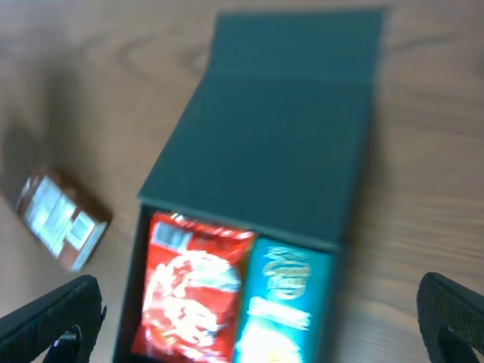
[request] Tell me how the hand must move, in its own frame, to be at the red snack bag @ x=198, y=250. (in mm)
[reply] 54 millimetres to the left, 119 millimetres down, 183 millimetres forward
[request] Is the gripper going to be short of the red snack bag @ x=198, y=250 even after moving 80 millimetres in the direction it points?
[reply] yes
